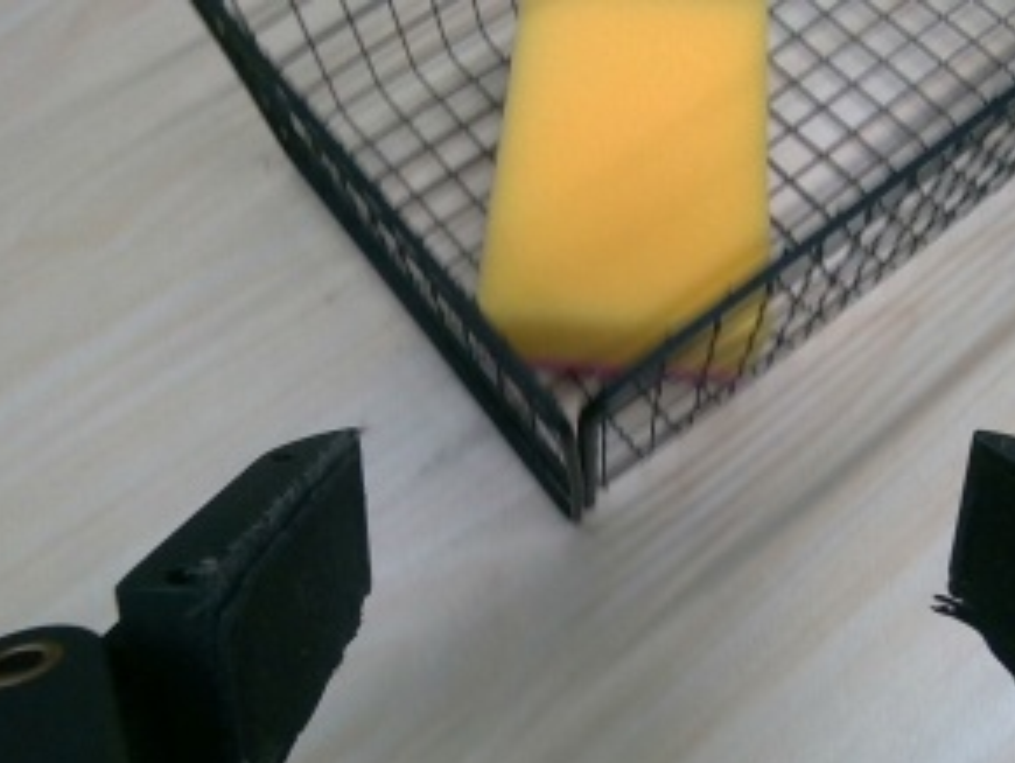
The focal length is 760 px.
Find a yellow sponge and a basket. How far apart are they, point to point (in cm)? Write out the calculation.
Yellow sponge: pixel (628, 218), depth ≈ 18.2 cm
Basket: pixel (925, 89), depth ≈ 23.5 cm
Difference in the image plane ≈ 10.9 cm
Depth difference = 23.5 - 18.2 = 5.3 cm
Distance = sqrt(difference in the image plane^2 + depth difference^2) = sqrt(10.9^2 + 5.3^2) = 12.1 cm
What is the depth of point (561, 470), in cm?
19.5
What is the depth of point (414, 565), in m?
0.194
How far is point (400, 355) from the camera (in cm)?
21.2
